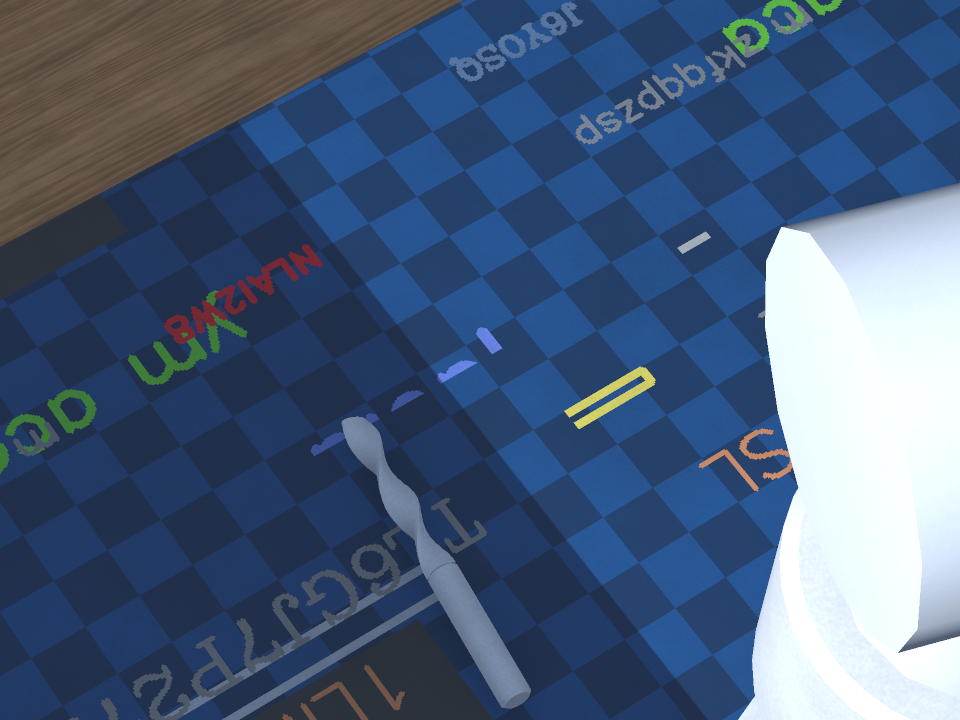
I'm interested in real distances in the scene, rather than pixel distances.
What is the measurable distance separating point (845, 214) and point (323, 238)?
50.0 centimetres

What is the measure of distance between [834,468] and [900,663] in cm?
6.2

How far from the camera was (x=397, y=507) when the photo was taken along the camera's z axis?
36.71 inches

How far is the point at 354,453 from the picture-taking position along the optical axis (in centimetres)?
94.6

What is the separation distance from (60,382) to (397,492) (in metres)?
0.113

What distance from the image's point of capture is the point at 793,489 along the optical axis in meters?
0.944

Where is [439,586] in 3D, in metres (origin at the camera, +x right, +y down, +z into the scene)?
(-0.012, 0.066, 0.916)

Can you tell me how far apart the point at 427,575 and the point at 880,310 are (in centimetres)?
45.9

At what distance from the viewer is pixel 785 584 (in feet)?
1.869

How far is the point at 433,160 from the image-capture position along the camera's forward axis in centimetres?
100.7

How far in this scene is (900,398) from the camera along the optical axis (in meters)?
0.470

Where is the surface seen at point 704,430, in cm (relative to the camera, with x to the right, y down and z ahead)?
(6.8, 2.1, 95.4)

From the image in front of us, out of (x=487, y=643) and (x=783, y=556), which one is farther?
(x=487, y=643)

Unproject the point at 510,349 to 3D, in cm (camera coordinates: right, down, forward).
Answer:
(0.9, -0.3, 96.9)

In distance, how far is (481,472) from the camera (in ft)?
3.105

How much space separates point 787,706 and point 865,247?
0.427 ft

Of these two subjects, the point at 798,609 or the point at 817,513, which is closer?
the point at 817,513

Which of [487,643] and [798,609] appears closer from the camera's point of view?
[798,609]

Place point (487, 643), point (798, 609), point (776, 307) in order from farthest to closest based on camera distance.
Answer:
point (487, 643), point (798, 609), point (776, 307)

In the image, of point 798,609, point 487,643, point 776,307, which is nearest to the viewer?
point 776,307

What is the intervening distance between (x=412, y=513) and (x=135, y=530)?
8.3 cm

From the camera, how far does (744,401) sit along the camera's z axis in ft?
3.149

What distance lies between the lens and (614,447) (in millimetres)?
951
